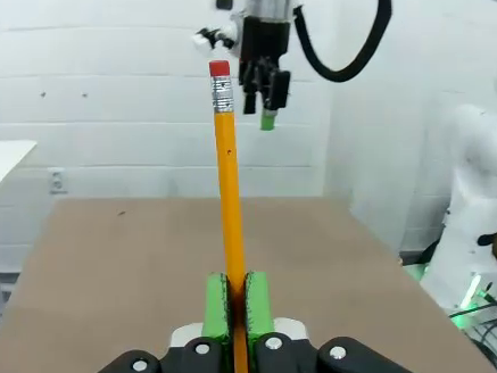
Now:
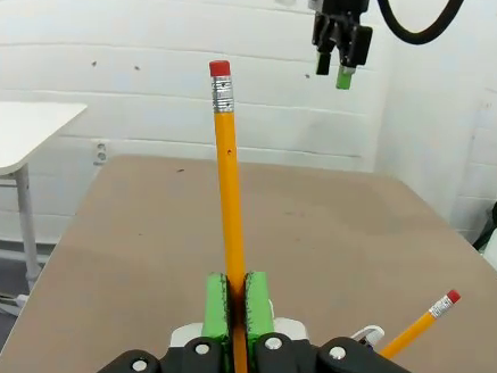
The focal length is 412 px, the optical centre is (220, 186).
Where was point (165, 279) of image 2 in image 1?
[103, 331]
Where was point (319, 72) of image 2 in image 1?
[246, 111]
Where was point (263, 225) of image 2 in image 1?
[196, 268]
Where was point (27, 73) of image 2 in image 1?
out of view
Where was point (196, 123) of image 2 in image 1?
[148, 146]
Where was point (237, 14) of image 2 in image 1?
[181, 36]
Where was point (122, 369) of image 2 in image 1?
on the gripper
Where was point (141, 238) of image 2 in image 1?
[82, 290]
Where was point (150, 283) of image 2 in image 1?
[90, 336]
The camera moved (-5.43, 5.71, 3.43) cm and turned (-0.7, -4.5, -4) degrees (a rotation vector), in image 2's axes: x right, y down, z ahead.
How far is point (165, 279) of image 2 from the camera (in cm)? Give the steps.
In image 1: (103, 331)
Lens distortion: too large to triangulate
Depth by eye ≈ 43.1 cm
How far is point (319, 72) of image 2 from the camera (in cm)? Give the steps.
In image 1: (246, 111)
Lens distortion: too large to triangulate
Depth by eye ≈ 65.2 cm
